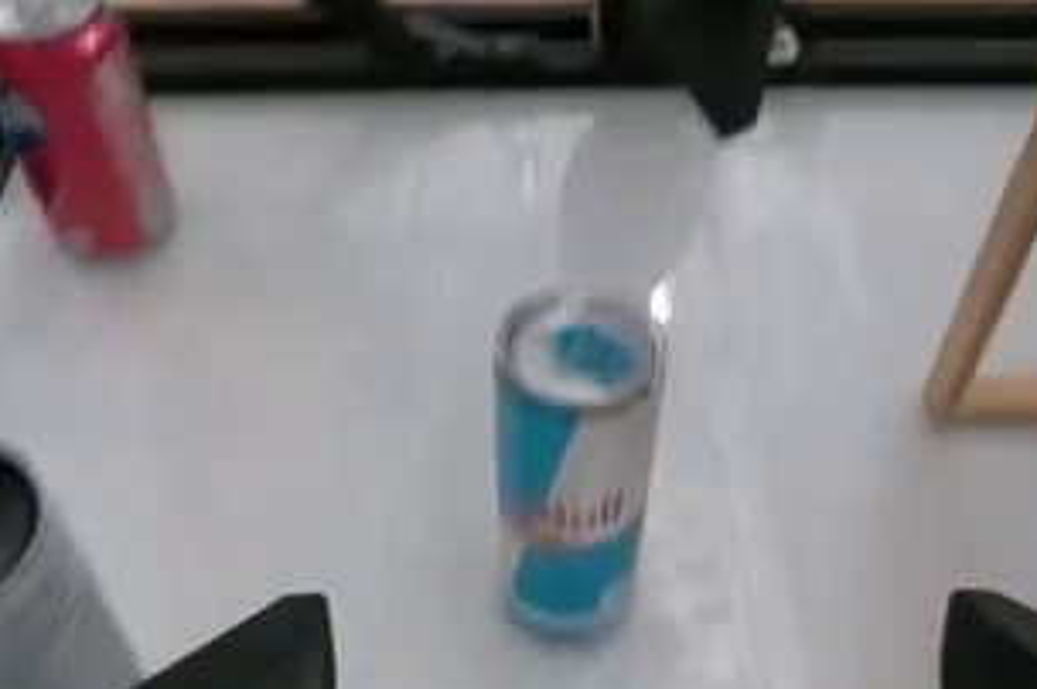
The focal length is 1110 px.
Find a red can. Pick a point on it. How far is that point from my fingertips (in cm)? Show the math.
Where the fingertips would meet: at (644, 661), depth ≈ 10.9 cm
Red can: at (73, 117), depth ≈ 48.1 cm
Ahead = object depth − fingertip depth = 48.1 − 10.9 = 37.2 cm
Right of the fingertips ≈ -21.4 cm
Down from the fingertips ≈ -17.4 cm
Straight-line distance = √(ahead² + right² + down²) = √(37.2² + (-21.4)² + (-17.4)²) = 46.3 cm
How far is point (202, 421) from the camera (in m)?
0.49
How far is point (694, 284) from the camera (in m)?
0.55
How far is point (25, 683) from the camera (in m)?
0.28
